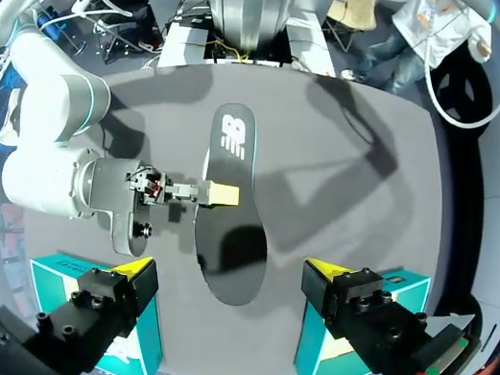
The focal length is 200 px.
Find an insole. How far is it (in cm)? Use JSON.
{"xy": [232, 209], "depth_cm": 24.3}
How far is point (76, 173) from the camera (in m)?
0.186
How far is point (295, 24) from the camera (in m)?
0.814
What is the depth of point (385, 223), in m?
0.492
